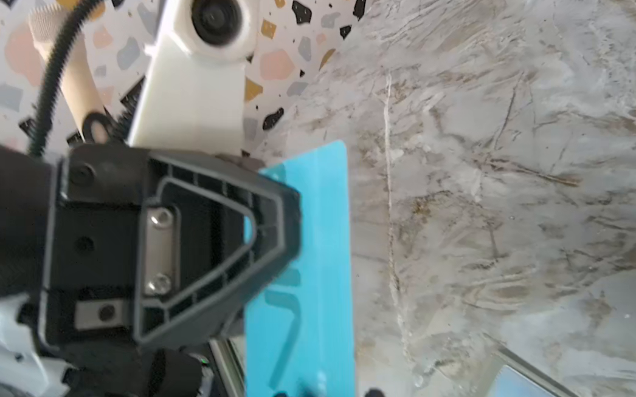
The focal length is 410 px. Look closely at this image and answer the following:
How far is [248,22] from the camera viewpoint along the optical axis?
0.551 feet

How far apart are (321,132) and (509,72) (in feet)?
0.82

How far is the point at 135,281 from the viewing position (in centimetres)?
15.4

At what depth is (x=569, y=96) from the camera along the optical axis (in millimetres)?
361

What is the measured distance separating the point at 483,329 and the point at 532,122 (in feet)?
0.60

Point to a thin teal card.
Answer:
(302, 272)

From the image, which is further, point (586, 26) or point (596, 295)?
point (586, 26)

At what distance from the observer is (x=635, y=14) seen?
0.36m

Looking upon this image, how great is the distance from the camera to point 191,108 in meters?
0.17

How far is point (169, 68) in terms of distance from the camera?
0.16 metres

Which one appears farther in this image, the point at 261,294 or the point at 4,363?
the point at 4,363

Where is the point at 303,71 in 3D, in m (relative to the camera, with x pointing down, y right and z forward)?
(-0.214, -0.025, 0.723)

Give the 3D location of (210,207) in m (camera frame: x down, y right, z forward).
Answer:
(0.003, -0.040, 0.153)

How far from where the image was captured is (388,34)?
0.58 meters

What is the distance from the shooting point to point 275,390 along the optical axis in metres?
0.11

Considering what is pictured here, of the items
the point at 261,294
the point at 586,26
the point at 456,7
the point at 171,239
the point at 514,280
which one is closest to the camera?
the point at 261,294

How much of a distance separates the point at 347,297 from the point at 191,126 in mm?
109

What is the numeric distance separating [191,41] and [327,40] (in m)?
0.60
